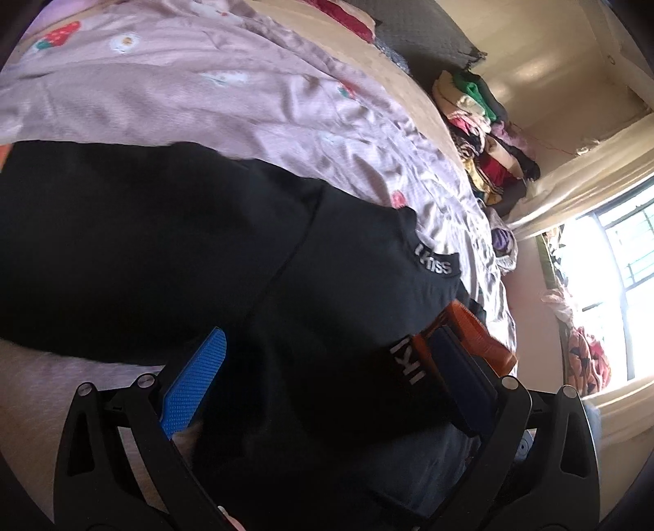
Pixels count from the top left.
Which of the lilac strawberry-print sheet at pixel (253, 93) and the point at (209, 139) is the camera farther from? Looks like the lilac strawberry-print sheet at pixel (253, 93).
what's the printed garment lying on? the bed
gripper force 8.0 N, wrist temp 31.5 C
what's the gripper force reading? 8.0 N
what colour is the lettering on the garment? The lettering is white.
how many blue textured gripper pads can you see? one
